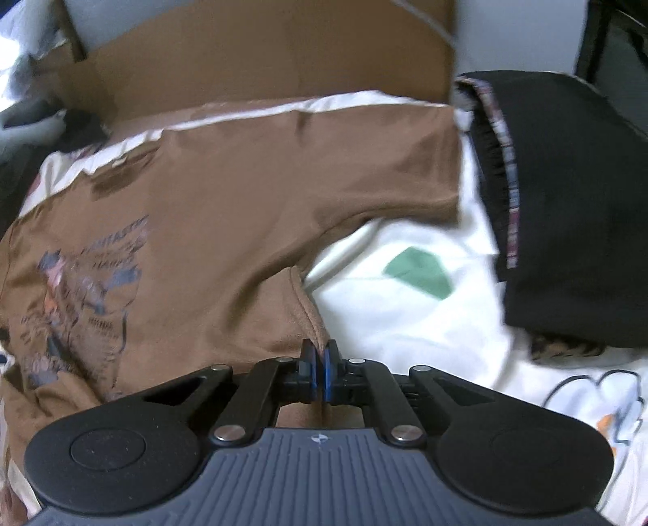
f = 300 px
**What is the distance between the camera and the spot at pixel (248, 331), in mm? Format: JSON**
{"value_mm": 190}

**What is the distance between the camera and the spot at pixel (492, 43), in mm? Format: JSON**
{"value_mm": 265}

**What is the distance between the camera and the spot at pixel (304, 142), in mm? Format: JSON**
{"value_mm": 325}

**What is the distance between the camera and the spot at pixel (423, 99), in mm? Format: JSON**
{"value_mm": 382}

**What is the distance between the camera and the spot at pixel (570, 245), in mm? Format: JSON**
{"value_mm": 152}

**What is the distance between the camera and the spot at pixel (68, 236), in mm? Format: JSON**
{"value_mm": 311}

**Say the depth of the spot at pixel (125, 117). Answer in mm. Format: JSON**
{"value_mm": 563}

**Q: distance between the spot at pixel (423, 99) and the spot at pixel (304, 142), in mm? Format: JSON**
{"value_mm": 215}

